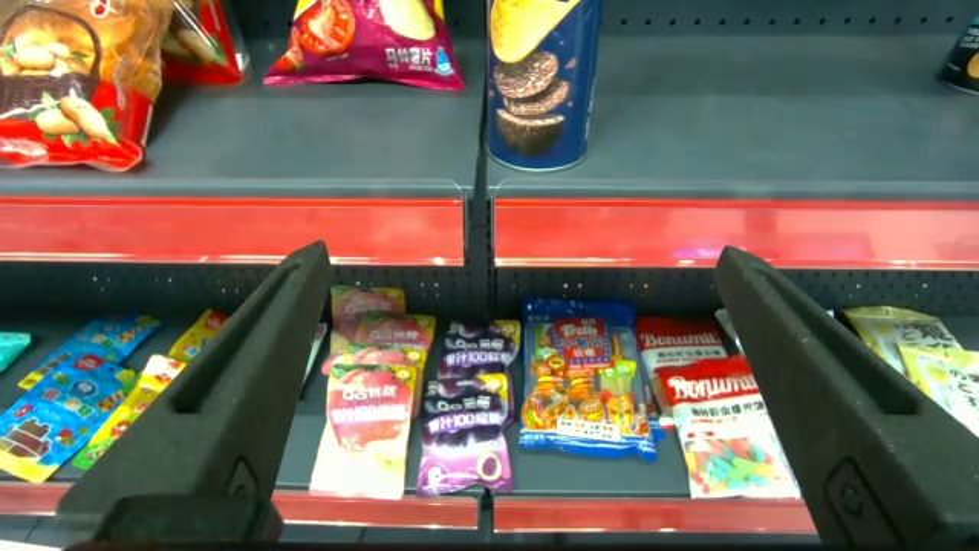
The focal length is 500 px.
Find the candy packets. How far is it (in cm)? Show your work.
Pixel: (582, 375)
Endpoints: (524, 376), (643, 381)
Size in the image = √((643 − 524)² + (381 − 376)²) = 119 px
Actual size ≈ 15.5 cm
Depth = focal length × actual size ÷ size in the image = 500 × 15.5 ÷ 119 = 65.1 cm
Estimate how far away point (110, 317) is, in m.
0.780
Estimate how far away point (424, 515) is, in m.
0.592
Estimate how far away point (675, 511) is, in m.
0.584
